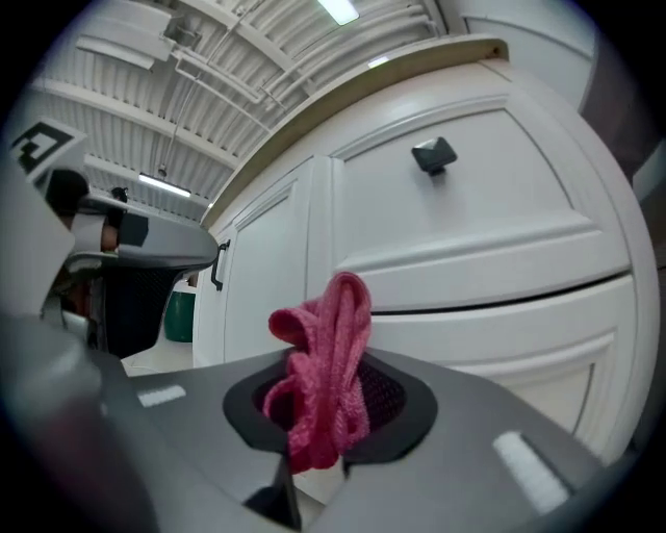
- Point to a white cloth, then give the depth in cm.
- I don't see any white cloth in this image.
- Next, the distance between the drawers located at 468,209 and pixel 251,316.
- Around 28.4cm.
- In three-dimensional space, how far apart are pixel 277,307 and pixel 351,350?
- Around 12.5cm.
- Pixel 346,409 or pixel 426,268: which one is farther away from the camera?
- Pixel 426,268.
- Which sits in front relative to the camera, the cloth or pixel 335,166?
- The cloth.
